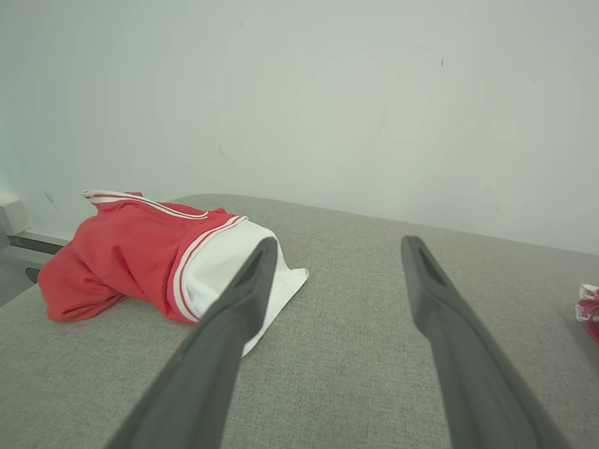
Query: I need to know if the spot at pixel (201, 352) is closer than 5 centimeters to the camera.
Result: Nope.
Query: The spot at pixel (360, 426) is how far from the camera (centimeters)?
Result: 18.6 centimeters.
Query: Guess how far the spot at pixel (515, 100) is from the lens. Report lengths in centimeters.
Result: 50.0 centimeters.
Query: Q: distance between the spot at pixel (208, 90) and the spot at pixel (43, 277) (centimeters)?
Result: 46.4 centimeters.
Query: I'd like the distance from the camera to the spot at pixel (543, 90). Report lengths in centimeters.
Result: 48.4 centimeters.
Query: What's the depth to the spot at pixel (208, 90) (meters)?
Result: 0.621 meters.
